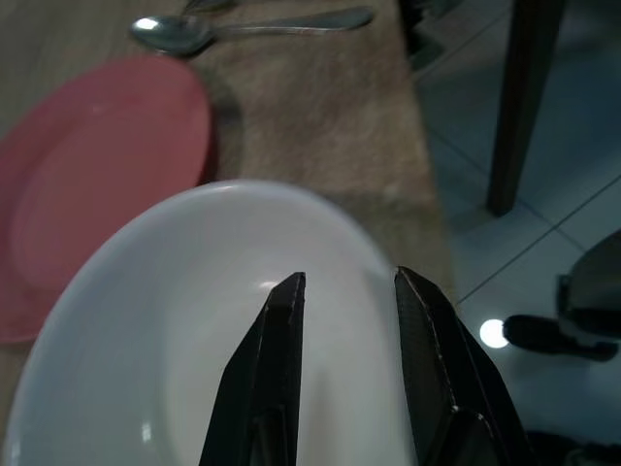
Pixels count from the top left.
Kindly provide the distance between point x=267, y=250 and point x=326, y=32. (in centimetres) Roughly is fine.
16

distance camera point x=326, y=32
(in centimetres) Roughly is fine.
25

Judging by depth only, is point x=291, y=91 nearer to the viewer than point x=25, y=389?
no

